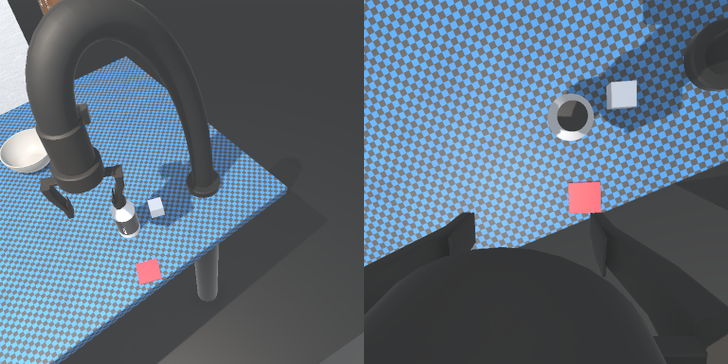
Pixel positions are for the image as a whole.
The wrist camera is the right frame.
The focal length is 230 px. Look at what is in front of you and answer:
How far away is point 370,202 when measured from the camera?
1.298ft

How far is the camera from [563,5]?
12.17 inches

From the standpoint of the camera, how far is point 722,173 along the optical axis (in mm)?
1167

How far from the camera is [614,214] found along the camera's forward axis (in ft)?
3.841

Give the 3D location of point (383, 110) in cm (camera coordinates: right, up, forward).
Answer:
(-25.1, 11.2, 35.8)

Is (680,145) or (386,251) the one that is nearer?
(680,145)

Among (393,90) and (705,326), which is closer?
(705,326)

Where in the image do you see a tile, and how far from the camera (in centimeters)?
(584, 197), 37.0 centimeters

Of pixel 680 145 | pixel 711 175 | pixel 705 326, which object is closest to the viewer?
pixel 705 326

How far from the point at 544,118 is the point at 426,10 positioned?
0.229 metres

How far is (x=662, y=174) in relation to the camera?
0.358 metres

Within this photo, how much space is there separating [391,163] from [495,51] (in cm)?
24.2

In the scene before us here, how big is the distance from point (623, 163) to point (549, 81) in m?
0.167

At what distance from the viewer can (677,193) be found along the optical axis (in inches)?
42.44

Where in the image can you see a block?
(622, 94)

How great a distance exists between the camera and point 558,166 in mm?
364

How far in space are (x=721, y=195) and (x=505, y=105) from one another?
1293mm

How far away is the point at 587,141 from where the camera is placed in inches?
13.86

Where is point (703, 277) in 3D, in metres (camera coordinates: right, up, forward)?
(0.407, -0.244, 0.618)

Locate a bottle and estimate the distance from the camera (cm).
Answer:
[570, 117], 22.3 cm
